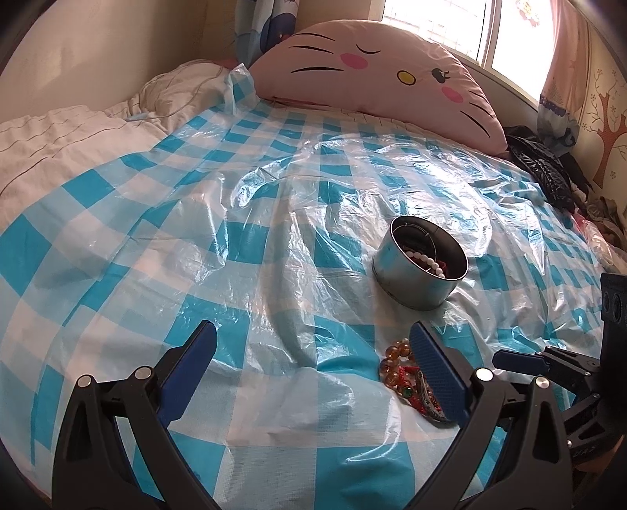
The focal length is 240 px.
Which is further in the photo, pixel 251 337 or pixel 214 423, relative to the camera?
pixel 251 337

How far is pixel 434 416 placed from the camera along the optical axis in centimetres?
13.1

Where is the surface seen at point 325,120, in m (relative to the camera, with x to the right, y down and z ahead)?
(0.044, -0.434, 0.693)

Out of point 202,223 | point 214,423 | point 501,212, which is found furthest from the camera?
point 501,212

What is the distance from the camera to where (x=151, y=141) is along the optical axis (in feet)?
1.096

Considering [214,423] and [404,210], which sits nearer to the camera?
[214,423]

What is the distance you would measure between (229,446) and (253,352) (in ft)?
0.237

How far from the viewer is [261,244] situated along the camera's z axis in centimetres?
24.9

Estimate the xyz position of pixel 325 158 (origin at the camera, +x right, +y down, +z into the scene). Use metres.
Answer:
(0.029, -0.196, 0.463)

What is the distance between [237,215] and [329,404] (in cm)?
22.4

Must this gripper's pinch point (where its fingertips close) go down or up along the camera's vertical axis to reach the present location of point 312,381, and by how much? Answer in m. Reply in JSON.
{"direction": "down", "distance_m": 0.044}

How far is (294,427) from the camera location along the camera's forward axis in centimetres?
11.0

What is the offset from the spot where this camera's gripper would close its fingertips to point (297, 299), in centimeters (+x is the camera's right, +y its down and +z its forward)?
(-1.1, 0.1, 6.7)

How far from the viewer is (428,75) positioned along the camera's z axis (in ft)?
2.080

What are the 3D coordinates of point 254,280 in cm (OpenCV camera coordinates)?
(-5.2, 2.2, 21.6)

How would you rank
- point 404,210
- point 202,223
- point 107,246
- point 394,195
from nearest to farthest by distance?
point 107,246 < point 202,223 < point 404,210 < point 394,195

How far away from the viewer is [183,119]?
43.9 cm

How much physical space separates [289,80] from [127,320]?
2.776 ft

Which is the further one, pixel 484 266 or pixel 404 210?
pixel 404 210

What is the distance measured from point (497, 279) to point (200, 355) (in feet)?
1.129

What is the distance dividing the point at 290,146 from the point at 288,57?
18.34 inches

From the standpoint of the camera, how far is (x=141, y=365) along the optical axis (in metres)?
0.114

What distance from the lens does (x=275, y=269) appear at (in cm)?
22.4

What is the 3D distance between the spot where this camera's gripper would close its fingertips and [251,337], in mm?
65

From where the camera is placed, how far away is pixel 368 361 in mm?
169

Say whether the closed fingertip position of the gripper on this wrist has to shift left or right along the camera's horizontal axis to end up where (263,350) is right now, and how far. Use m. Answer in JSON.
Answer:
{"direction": "left", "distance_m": 0.034}

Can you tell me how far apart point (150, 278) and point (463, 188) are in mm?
558
